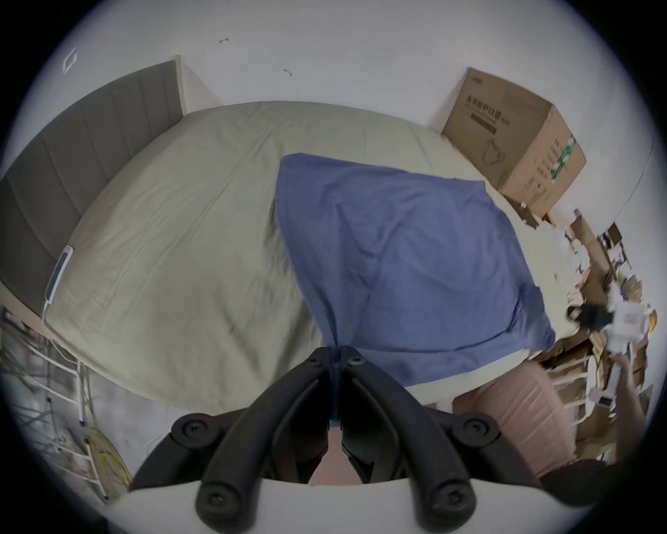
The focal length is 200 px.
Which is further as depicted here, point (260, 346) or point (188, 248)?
point (188, 248)

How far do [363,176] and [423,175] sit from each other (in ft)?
0.648

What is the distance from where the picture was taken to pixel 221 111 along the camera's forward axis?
643 millimetres

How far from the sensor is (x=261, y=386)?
0.188 metres

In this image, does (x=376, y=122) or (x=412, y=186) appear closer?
(x=412, y=186)

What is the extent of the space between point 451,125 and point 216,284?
1.331 metres

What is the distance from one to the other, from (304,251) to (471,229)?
1.001 feet

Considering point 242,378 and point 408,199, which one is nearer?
point 242,378

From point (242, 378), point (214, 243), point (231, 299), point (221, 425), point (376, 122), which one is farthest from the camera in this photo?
point (376, 122)

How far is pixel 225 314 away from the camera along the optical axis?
0.728 feet

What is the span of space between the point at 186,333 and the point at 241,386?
10.0 centimetres

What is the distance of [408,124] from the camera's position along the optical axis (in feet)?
2.630

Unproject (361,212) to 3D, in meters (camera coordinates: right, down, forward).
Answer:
(0.038, -0.075, 0.260)

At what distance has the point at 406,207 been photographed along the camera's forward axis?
29.0 cm

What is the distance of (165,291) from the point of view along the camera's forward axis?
21.7cm

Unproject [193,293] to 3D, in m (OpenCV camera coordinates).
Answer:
(-0.192, 0.035, 0.226)

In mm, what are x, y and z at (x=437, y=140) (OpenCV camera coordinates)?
(515, -630, 759)

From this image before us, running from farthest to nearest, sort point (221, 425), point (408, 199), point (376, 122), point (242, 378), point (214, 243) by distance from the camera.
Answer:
point (376, 122) → point (408, 199) → point (214, 243) → point (242, 378) → point (221, 425)

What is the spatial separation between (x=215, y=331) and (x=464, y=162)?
102.5cm

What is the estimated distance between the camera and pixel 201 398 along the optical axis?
165 millimetres

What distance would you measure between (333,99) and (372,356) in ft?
3.699

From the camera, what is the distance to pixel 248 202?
32.0 centimetres

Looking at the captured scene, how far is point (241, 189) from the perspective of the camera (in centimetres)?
33.5
